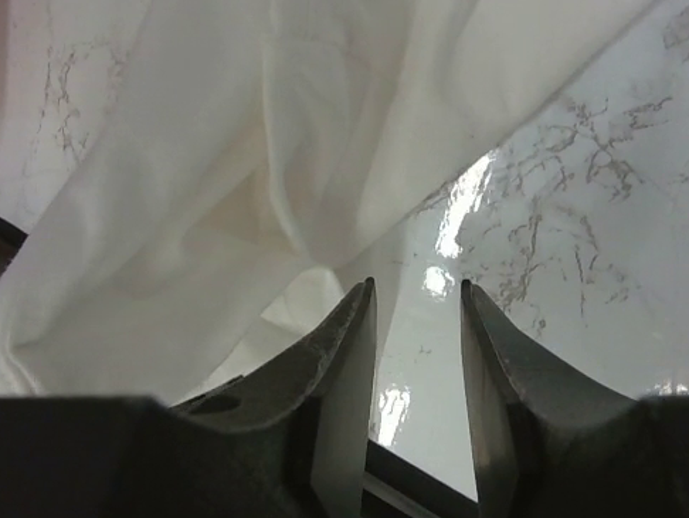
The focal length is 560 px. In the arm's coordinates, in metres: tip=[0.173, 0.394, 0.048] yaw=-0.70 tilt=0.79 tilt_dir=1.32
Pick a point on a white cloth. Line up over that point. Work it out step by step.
White cloth: pixel (349, 34)
Where the gripper would land: (461, 266)
Gap right in the image ≈ -0.020 m
Gap up in the image ≈ 0.069 m
Image right, in the arm's axes = (cos(yaw), sin(yaw)) = (cos(-0.70), sin(-0.70)) = (0.765, -0.644)
Image up, in the arm's axes = (-sin(yaw), cos(yaw)) = (0.644, 0.765)
Move = gap right × image right + gap up × image up = -0.020 × (0.765, -0.644) + 0.069 × (0.644, 0.765) = (0.029, 0.066) m
New position = tip + move = (0.173, 0.394) + (0.029, 0.066) = (0.202, 0.460) m
Distance to move = √(0.029² + 0.066²) = 0.072 m
Lined up before moving (within 0.02 m)? 0.072 ≥ 0.02, so no
